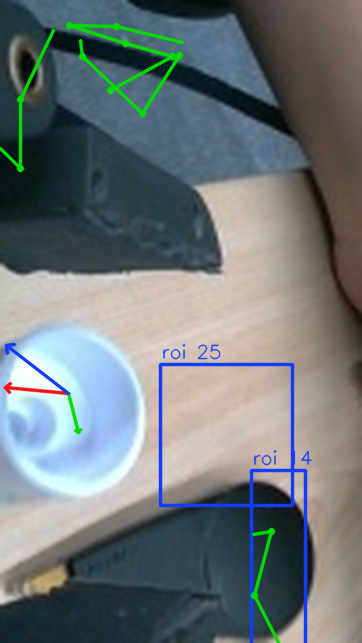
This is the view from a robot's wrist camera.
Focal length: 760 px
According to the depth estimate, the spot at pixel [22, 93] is 0.07 m from the camera.
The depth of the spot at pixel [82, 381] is 0.13 m.
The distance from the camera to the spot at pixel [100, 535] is 0.22 m.
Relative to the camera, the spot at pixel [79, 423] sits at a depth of 0.13 m.
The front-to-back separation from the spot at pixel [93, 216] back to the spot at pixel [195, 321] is 0.19 m.
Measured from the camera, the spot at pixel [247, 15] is 0.32 m away.
